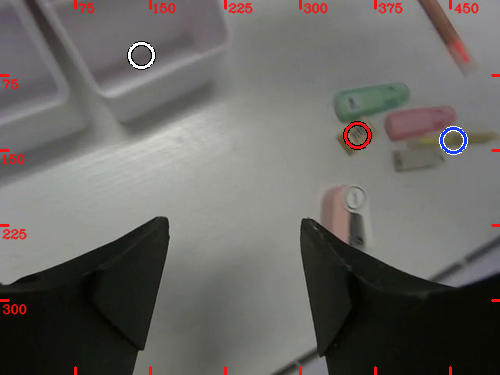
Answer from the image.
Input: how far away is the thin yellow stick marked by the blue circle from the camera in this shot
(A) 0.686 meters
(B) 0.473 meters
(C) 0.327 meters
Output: C
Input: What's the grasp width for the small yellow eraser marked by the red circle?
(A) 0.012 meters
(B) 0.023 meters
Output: B
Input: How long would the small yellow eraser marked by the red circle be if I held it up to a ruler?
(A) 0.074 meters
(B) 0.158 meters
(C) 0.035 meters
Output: C
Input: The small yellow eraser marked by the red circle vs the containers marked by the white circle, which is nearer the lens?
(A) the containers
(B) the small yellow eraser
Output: A
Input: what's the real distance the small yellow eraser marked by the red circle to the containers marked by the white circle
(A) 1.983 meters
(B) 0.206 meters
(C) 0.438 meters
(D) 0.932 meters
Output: B
